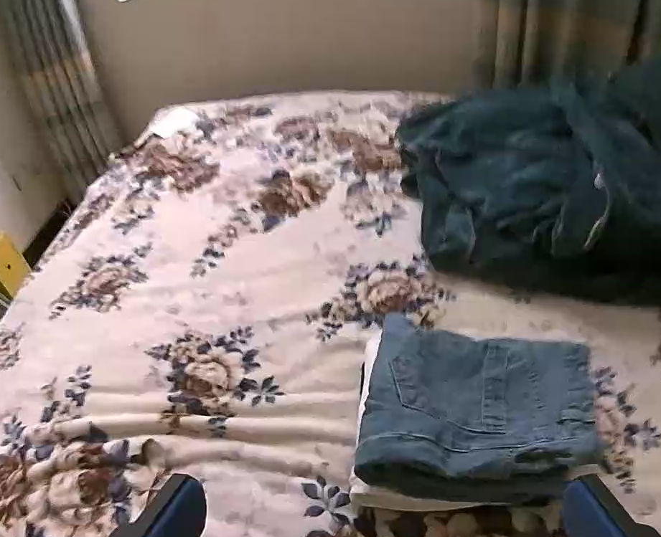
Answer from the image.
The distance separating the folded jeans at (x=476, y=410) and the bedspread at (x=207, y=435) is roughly 0.363 m.
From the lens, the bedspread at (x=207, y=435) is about 0.568 m away.
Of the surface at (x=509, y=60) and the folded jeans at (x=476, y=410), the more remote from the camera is the surface at (x=509, y=60).
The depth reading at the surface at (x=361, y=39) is 1.434 m.
